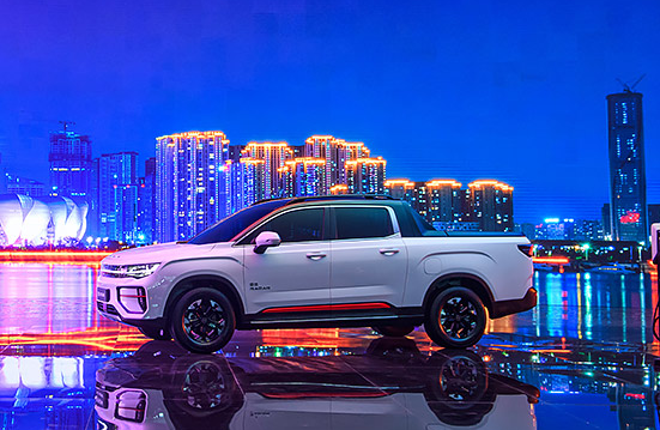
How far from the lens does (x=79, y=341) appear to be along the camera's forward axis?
9702 mm

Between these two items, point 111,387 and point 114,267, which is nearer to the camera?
point 111,387

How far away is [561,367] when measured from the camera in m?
7.95

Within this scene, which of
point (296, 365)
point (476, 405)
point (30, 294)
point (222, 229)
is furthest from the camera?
point (30, 294)

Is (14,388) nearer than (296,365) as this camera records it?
Yes

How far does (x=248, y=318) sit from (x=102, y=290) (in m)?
2.05

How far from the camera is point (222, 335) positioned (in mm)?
8574

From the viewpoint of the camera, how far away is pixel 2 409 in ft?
18.4

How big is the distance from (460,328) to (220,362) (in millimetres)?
3285

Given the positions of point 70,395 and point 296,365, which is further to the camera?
point 296,365

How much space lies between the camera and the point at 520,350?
931cm

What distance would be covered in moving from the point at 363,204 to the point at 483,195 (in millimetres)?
63949

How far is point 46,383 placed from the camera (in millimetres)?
6646

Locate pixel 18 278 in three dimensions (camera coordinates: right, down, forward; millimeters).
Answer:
(-14660, 2993, 32792)

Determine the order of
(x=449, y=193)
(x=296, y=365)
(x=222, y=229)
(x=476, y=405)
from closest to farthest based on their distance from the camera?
(x=476, y=405) → (x=296, y=365) → (x=222, y=229) → (x=449, y=193)

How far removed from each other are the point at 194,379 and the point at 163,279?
6.55 ft

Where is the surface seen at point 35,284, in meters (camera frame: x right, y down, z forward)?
(-11.46, 2.71, 27.08)

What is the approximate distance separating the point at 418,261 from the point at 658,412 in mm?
3868

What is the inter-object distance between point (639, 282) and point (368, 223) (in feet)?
103

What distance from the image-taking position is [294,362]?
797 cm

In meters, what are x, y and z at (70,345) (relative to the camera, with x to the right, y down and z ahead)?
(-3.47, 1.74, 9.28)

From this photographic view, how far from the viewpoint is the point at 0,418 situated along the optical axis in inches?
209

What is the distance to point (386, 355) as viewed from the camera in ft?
28.3
